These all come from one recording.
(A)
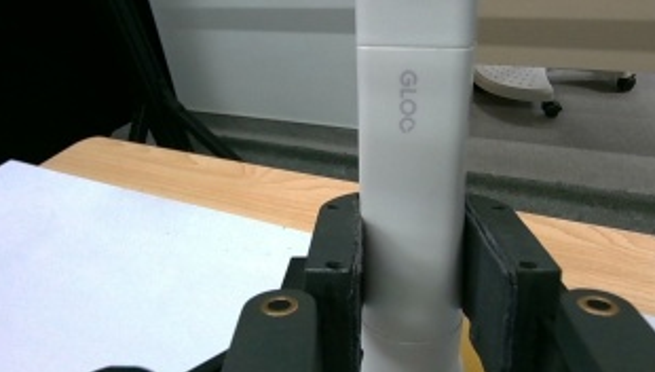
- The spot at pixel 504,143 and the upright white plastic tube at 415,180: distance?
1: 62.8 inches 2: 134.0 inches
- 1
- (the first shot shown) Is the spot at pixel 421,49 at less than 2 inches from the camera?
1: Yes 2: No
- 2
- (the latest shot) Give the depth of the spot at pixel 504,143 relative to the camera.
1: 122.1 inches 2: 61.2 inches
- 2
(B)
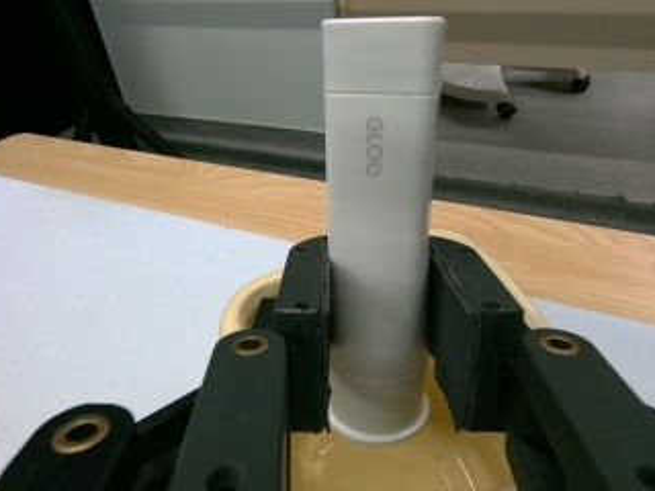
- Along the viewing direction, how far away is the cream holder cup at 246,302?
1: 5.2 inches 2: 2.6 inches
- 1
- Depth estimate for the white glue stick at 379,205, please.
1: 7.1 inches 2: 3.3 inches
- 2
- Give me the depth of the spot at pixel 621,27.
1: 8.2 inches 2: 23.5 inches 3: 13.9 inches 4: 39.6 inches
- 4
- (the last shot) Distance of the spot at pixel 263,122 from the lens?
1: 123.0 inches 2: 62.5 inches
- 2
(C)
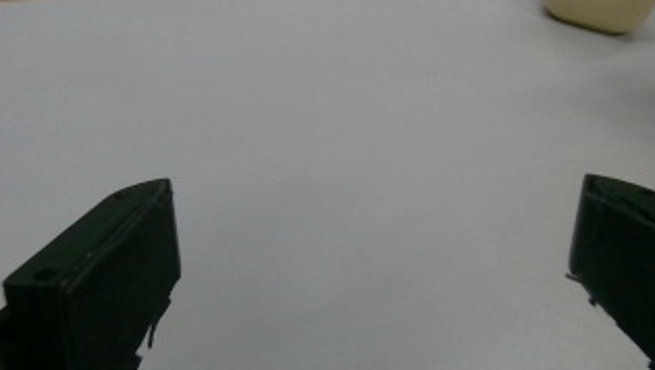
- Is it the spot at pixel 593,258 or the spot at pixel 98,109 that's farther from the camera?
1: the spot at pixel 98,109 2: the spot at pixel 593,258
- 1
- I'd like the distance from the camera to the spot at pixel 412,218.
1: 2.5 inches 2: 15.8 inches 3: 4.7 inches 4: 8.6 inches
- 4
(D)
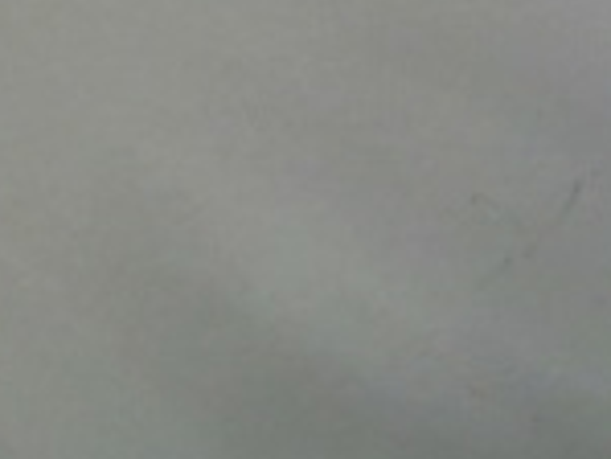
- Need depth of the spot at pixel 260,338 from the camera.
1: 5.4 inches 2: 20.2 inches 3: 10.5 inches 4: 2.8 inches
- 1
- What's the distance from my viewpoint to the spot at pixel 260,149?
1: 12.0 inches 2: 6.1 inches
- 2
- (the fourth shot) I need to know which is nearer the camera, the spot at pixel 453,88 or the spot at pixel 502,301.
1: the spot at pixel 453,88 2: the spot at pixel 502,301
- 2
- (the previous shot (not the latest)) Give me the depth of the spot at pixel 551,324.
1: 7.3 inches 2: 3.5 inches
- 1
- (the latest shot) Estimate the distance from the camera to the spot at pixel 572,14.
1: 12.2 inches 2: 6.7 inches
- 2
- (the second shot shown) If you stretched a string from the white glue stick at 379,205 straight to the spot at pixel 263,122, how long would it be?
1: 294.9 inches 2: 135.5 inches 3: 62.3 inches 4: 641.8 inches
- 3
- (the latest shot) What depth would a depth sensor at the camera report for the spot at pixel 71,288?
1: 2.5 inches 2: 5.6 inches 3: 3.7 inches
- 2
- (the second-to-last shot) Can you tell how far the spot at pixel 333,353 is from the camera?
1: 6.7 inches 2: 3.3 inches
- 1
